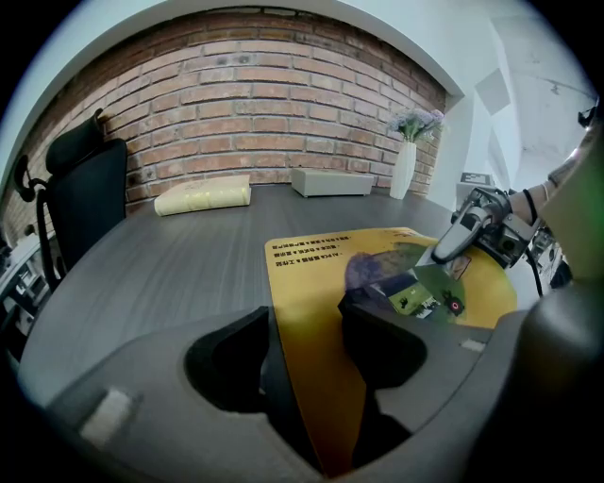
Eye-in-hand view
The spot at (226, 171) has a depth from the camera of 43.0 cm.
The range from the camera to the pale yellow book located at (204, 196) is 26.4 cm.
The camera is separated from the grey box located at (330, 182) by 37.7 cm.
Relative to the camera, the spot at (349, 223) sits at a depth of 26.4 cm.
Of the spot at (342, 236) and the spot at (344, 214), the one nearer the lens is the spot at (342, 236).
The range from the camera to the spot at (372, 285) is 13.9 cm.
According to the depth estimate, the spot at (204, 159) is 38.6 cm from the camera.
